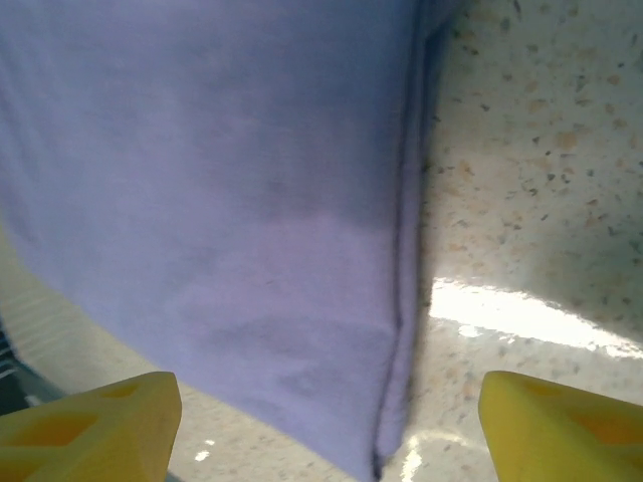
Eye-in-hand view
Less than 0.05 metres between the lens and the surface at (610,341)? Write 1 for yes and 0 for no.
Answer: 0
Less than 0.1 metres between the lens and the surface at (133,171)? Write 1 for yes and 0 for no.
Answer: 0
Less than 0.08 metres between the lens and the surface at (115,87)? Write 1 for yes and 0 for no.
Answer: 0
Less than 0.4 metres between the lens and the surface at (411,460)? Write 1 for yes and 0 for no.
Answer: 1
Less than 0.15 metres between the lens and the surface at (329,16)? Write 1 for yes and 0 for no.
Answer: 1
